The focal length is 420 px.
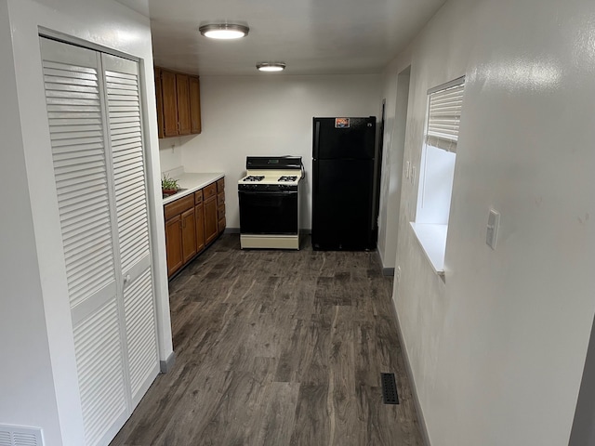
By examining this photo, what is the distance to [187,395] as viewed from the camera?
8.41 feet

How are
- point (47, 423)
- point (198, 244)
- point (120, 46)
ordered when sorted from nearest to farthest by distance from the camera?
point (47, 423), point (120, 46), point (198, 244)

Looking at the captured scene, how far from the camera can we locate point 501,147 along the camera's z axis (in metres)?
1.28

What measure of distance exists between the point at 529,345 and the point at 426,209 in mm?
1828

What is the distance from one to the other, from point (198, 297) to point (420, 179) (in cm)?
236

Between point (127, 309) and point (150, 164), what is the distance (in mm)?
828

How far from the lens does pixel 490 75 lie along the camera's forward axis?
1417 mm

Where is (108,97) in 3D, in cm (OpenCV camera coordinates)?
(-90, -60, 201)

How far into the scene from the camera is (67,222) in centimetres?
172

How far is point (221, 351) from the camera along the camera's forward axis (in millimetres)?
3062

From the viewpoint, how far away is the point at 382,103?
540 cm

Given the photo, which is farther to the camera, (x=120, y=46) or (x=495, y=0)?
(x=120, y=46)

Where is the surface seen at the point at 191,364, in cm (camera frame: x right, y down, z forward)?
(-72, 97, 289)

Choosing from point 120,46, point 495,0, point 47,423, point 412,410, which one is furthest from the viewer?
point 412,410

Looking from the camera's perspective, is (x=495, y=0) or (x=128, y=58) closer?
(x=495, y=0)

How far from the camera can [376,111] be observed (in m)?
5.67

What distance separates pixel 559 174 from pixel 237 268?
13.5ft

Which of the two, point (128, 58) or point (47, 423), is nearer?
point (47, 423)

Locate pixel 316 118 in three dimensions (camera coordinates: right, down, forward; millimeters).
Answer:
(225, -1234, 4980)

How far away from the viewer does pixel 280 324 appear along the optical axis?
11.3 feet

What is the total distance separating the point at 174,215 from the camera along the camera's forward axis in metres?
4.21

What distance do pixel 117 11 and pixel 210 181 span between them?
11.1ft

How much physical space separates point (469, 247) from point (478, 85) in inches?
23.6
